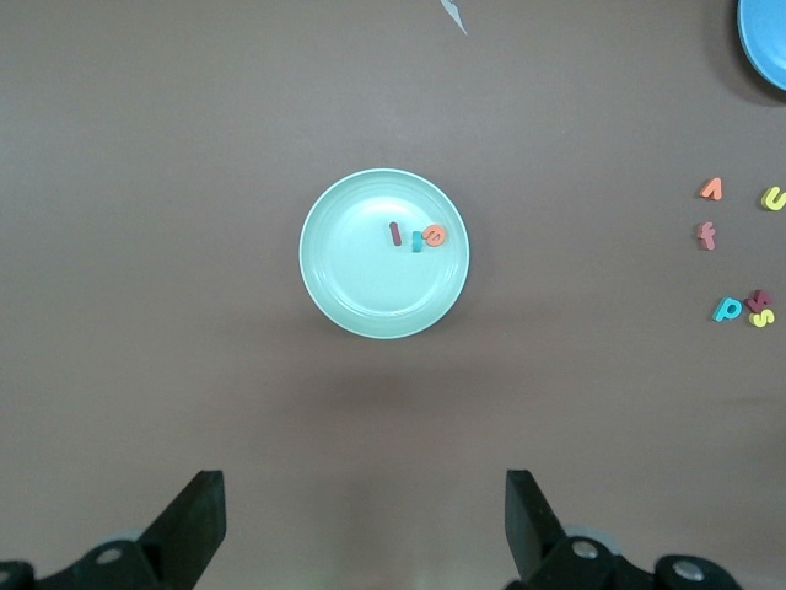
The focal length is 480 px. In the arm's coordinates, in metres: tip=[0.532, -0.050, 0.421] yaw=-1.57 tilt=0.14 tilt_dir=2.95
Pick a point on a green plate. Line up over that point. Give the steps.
Green plate: pixel (381, 289)
Where the gripper would land: (396, 275)
Error right in the picture ~ -0.019 m
Error up in the picture ~ -0.017 m
Picture right, in the arm's axes = (cos(yaw), sin(yaw)) = (cos(-1.57), sin(-1.57)) = (0.001, -1.000)
Picture up, in the arm's axes = (-sin(yaw), cos(yaw)) = (1.000, 0.001)
Move = error right * picture right + error up * picture up = -0.019 * (0.001, -1.000) + (-0.017) * (1.000, 0.001) = (-0.017, 0.019) m
Goal = tip + move = (0.532, -0.050) + (-0.017, 0.019) = (0.515, -0.031) m
Length of the move = sqrt((-0.017)**2 + 0.019**2) = 0.025 m
Lined up before the move (within 0.02 m)? 0.025 >= 0.02, so no
